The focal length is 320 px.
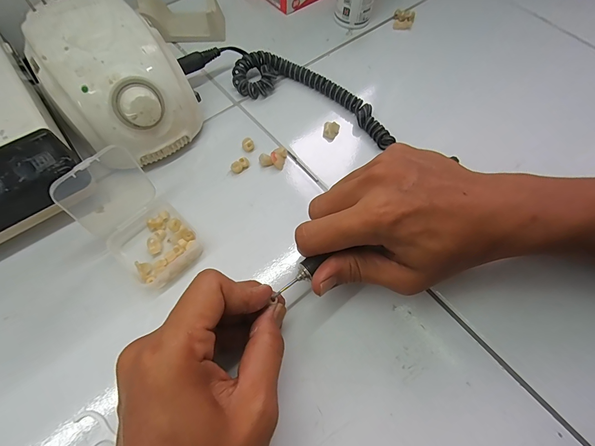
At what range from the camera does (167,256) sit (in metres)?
0.246

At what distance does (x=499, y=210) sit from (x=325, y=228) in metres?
0.110

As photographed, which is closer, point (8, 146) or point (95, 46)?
point (8, 146)

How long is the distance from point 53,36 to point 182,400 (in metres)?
0.277

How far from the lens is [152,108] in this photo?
0.244 meters

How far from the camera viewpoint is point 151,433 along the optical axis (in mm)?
138

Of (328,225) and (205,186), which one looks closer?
(328,225)

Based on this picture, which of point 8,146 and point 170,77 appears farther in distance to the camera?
point 170,77

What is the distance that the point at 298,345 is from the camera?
225 mm

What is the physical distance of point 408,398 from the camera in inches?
8.45

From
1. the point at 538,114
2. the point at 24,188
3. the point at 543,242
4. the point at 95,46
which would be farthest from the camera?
the point at 538,114

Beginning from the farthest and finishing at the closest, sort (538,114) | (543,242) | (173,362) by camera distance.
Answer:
(538,114), (543,242), (173,362)

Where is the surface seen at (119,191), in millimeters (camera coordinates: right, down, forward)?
(-148, -26, 263)

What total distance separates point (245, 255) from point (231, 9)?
13.48 inches

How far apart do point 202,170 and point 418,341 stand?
0.230m

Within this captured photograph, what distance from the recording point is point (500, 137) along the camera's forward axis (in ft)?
2.220

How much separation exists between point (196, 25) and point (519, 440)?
1.598ft

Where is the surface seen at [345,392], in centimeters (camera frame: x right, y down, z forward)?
(3.3, 11.5, 21.4)

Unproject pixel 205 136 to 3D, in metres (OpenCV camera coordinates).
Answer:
(-0.089, -0.084, 0.305)

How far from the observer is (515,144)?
25.95 inches

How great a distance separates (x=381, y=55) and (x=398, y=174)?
2.235ft

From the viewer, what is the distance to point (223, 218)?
270mm

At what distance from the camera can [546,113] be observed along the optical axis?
542 millimetres
